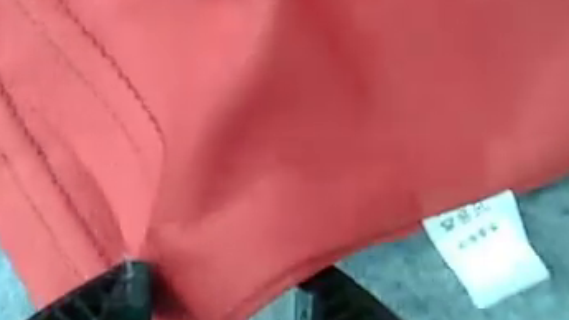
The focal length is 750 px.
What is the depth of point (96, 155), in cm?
14.6
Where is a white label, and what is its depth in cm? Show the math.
Location: (485, 244)
Endpoints: (449, 267), (525, 231)
Size in pixels = sqrt((525 - 449)^2 + (267 - 231)^2) = 84 px
True size ≈ 1.5 cm
Depth = focal length * true size / size in pixels = 750 * 1.5 / 84 = 13.4 cm
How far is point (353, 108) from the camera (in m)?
0.14
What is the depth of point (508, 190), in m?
0.14
